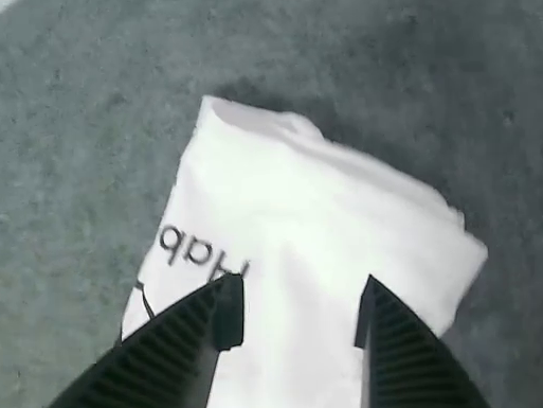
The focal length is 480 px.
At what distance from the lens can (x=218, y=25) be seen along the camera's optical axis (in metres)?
0.268

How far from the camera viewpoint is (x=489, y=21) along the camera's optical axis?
9.22 inches

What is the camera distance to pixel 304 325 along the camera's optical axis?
229mm

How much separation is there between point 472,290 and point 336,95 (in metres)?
0.118

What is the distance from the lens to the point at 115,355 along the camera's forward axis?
0.316ft

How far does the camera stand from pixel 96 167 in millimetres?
281

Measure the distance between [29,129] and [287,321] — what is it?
197mm

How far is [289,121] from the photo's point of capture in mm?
242

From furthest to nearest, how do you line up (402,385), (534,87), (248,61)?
(248,61) > (534,87) > (402,385)

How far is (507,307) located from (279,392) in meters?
0.115

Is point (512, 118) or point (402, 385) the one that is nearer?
point (402, 385)

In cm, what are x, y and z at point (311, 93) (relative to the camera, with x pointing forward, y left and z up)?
(25.2, -2.1, 5.8)

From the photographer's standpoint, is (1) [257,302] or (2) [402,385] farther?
(1) [257,302]

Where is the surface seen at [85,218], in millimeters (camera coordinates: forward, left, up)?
(281, 109, -9)

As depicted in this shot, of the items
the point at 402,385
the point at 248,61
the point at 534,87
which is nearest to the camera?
the point at 402,385

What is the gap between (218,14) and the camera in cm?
26.8

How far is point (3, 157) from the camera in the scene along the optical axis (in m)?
0.298

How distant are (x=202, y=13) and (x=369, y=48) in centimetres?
9.6

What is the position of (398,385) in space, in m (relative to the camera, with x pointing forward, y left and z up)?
(0.090, -0.024, -0.034)

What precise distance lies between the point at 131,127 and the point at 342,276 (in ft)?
0.486

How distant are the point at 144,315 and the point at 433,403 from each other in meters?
0.202

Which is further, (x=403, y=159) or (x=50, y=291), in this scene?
(x=50, y=291)

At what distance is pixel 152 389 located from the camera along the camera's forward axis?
0.089m
